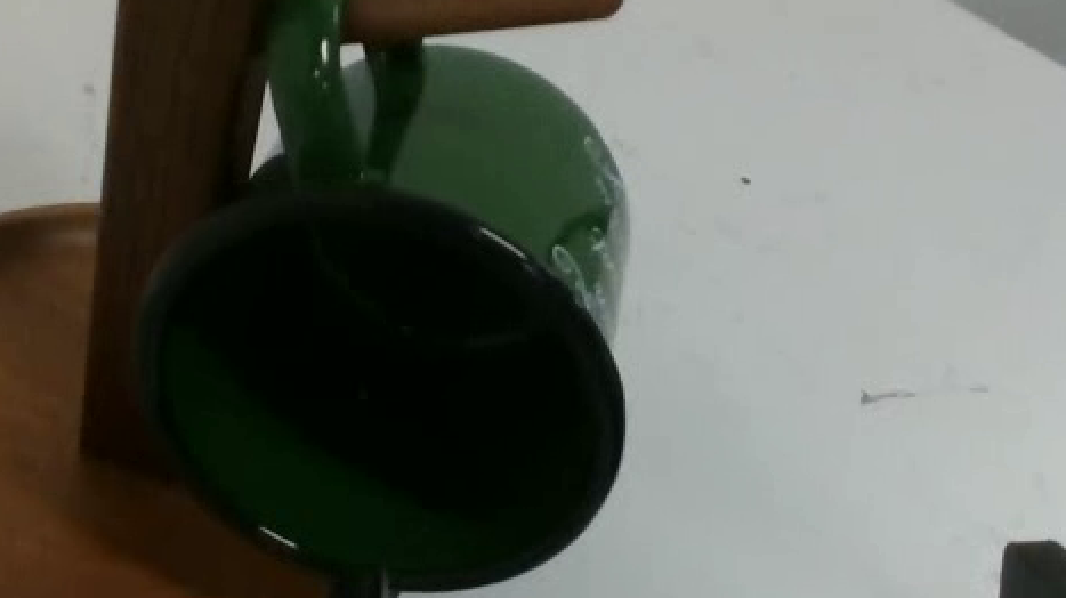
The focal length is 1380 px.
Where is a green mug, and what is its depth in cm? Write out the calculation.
Location: (380, 377)
Opposite edges: (306, 560), (517, 67)
Span in the image = √((517 − 306)² + (560 − 67)²) = 536 px
Physical span ≈ 10.2 cm
Distance = focal length × physical span ÷ span in the image = 1380 × 10.2 ÷ 536 = 26.3 cm
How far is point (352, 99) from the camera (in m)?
0.237
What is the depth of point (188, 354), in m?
0.250
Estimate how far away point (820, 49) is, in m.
0.552
